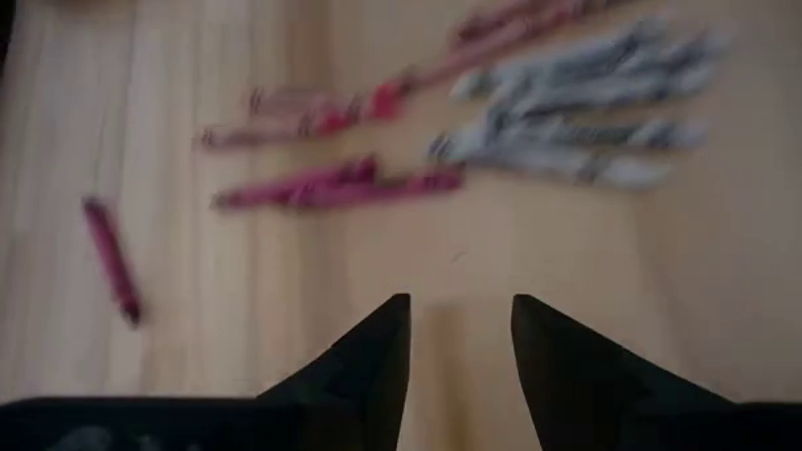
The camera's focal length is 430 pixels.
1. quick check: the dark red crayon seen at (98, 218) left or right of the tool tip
Left.
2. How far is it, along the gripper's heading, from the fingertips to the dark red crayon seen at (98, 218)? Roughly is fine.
13 cm.
